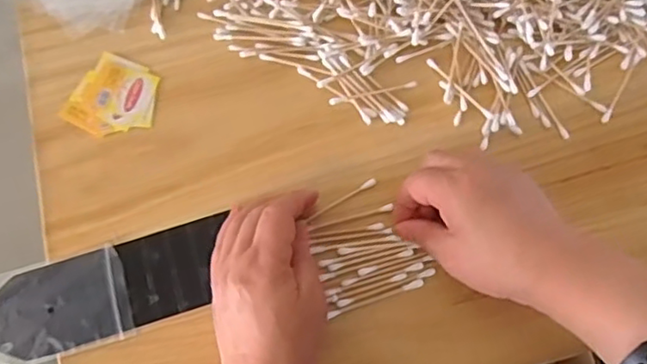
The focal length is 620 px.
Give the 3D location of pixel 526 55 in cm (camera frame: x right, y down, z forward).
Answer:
(16.1, -10.1, 48.7)

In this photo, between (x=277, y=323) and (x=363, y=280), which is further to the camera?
(x=363, y=280)

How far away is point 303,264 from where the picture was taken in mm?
407

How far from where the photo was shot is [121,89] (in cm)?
47.6

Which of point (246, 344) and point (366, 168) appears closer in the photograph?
point (246, 344)

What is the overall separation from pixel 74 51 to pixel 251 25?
0.461 feet

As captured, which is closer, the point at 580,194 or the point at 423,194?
the point at 423,194

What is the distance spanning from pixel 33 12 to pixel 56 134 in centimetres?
10.8

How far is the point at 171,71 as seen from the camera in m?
0.48

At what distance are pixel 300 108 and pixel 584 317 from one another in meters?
0.24

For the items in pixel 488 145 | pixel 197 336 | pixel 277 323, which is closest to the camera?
pixel 277 323

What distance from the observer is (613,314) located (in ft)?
1.11

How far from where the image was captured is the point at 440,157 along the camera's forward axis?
1.397 feet

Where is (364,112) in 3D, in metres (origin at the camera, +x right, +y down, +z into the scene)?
(0.031, -0.054, 0.474)

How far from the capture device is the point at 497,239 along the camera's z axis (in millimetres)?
372

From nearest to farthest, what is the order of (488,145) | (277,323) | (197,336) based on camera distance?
(277,323) → (197,336) → (488,145)

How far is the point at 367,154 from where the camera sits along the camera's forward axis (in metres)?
0.47

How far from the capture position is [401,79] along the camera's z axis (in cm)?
48.3

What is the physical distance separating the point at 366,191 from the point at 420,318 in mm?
98

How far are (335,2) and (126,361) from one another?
1.008ft

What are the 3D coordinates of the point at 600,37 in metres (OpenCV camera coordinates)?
(0.216, -0.113, 0.478)

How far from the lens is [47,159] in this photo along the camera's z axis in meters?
0.46

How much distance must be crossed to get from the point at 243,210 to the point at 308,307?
84 mm
